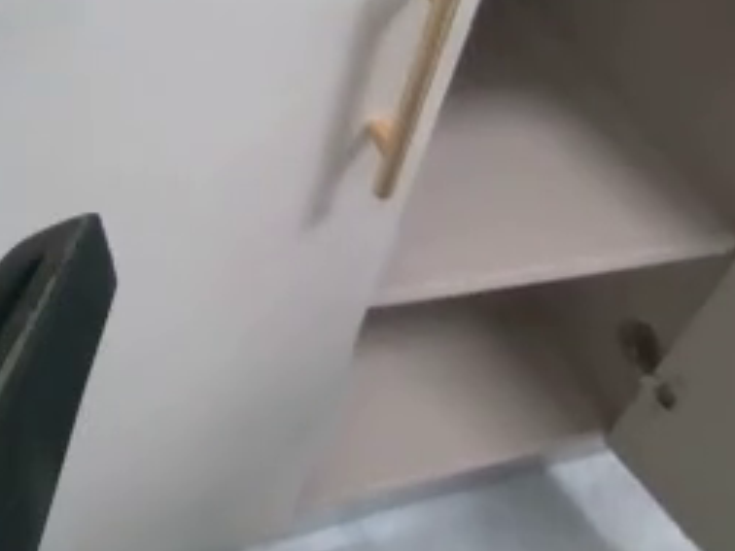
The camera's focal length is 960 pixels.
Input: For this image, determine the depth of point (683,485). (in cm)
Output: Depth: 93.7 cm.
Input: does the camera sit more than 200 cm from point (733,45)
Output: No.
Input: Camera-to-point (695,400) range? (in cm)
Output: It's roughly 90.8 cm from the lens.
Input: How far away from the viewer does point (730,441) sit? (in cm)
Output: 88.0 cm from the camera.
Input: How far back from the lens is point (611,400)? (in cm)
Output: 101.8 cm.
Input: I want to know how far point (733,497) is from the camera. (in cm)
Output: 88.9 cm, roughly.
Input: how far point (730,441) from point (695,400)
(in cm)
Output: approx 5.1 cm
